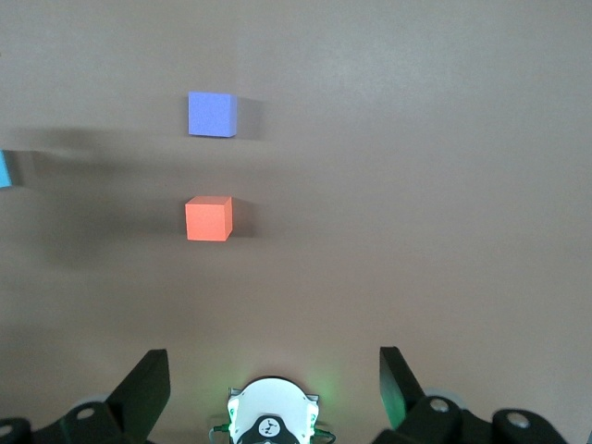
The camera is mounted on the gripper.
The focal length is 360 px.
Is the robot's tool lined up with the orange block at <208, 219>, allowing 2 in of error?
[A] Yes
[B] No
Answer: B
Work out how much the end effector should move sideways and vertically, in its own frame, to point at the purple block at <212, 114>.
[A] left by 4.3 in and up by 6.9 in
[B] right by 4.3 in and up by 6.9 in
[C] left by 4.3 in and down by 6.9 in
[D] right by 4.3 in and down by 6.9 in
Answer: A
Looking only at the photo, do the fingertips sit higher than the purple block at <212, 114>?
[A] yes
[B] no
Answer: B
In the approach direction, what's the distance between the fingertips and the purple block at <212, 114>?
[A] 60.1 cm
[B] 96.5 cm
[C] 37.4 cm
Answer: C
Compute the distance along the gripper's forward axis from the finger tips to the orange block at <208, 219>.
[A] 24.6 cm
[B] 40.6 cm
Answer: B
